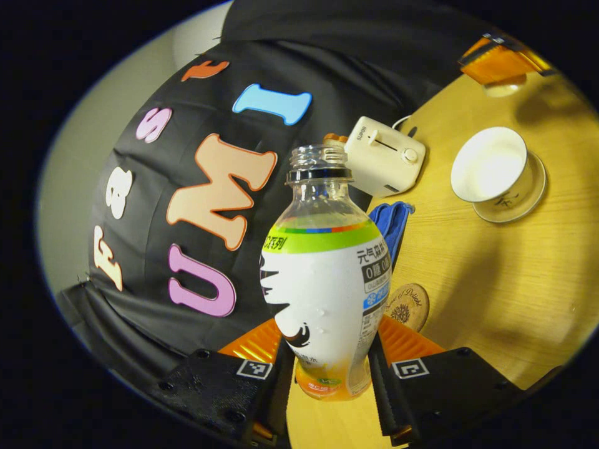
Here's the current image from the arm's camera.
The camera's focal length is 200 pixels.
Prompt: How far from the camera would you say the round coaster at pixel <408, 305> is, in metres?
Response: 0.241 metres

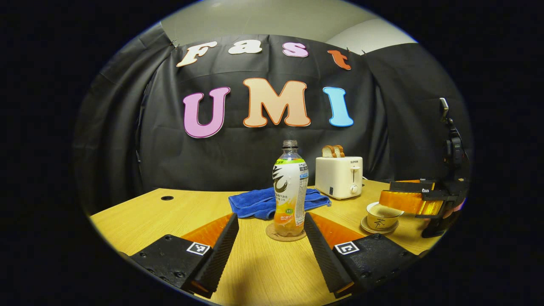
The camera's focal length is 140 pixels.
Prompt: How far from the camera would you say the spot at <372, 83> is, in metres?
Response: 0.744 metres

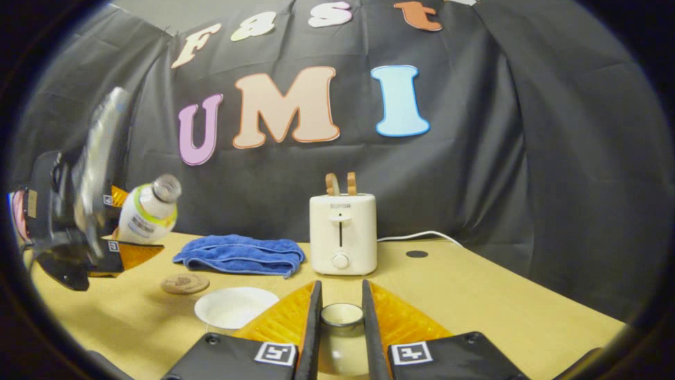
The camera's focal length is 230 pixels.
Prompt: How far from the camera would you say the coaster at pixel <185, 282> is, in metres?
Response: 0.330 metres

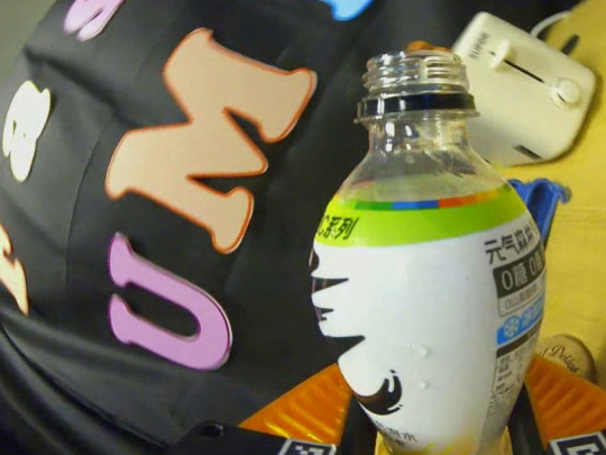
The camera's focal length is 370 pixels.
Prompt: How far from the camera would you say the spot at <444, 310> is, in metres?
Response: 0.069 metres

